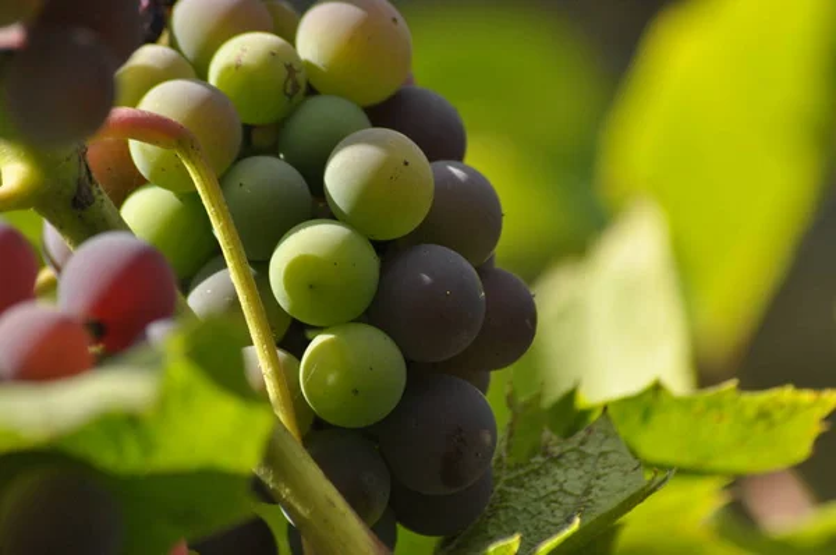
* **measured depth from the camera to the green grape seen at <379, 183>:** 8 inches.
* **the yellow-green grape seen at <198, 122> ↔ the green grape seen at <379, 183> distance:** 1 inch.
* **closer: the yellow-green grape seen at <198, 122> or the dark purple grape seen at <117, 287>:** The dark purple grape.
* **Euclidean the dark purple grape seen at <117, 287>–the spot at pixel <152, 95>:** 2 inches.
